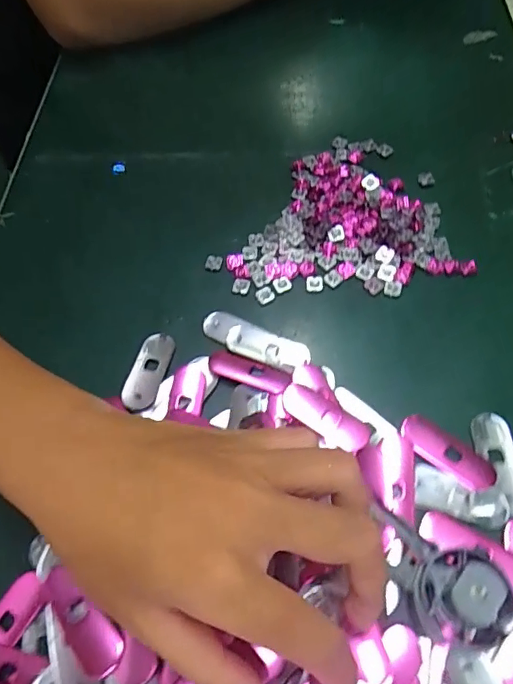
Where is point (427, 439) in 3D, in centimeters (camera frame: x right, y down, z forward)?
(8.8, 5.0, 26.0)

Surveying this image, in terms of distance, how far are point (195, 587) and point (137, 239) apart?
1.123 ft

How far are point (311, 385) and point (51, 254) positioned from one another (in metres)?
0.31

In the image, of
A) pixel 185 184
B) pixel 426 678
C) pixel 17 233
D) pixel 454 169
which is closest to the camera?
pixel 426 678

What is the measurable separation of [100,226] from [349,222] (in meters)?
0.23

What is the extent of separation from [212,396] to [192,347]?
3.4 centimetres

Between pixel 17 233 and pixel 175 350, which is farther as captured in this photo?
pixel 17 233

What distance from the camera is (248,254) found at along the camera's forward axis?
0.33 m

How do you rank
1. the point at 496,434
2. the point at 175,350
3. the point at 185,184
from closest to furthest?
the point at 496,434
the point at 175,350
the point at 185,184

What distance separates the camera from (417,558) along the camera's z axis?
0.23m

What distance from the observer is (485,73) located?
1.376 ft

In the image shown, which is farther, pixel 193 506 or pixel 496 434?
pixel 496 434

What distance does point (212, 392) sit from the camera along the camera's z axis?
0.28m

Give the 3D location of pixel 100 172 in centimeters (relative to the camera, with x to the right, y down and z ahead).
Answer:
(-12.0, -13.0, 38.9)

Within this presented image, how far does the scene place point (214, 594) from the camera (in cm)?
15.6

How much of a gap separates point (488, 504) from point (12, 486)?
212 mm

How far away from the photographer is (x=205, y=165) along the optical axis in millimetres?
388

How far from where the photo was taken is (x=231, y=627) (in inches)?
6.32

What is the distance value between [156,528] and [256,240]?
210mm

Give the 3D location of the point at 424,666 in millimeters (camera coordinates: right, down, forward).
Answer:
(71, 138, 215)

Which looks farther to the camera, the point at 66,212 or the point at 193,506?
the point at 66,212

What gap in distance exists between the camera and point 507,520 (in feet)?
0.79

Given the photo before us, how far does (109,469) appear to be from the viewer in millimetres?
184
